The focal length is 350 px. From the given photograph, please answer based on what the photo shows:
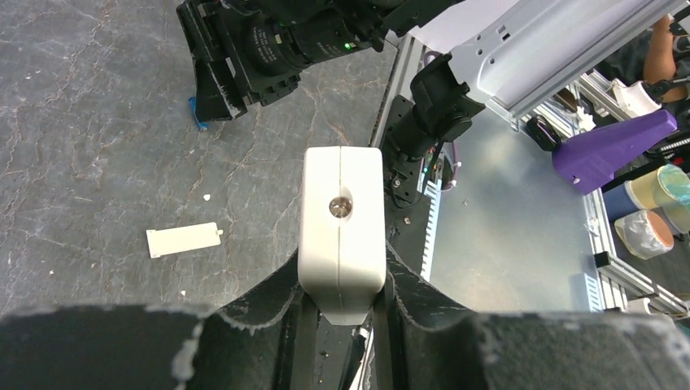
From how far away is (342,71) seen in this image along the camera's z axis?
22.05 inches

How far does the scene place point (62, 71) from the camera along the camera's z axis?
1.126 feet

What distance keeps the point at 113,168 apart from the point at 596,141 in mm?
815

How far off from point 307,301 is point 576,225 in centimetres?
77.6

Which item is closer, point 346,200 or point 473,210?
point 346,200

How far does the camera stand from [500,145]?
2.269 feet

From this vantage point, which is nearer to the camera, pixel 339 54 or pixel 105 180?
pixel 339 54

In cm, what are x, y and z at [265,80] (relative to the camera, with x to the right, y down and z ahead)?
(-7.8, -10.5, 32.2)

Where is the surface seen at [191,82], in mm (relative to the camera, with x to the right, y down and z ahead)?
(-188, -134, 412)

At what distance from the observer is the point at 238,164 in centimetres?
39.4

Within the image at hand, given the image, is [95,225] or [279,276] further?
[95,225]

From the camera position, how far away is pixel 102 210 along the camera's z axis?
0.31 metres

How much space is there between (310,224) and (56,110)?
14.67 inches

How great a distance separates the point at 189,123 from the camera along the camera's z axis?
387 mm

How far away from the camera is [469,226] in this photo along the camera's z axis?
0.54m

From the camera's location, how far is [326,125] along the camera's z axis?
1.607ft

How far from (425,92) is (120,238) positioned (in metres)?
0.36

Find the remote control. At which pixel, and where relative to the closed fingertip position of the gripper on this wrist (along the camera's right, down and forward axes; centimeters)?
(342, 214), offset (0.0, -1.5, -6.8)
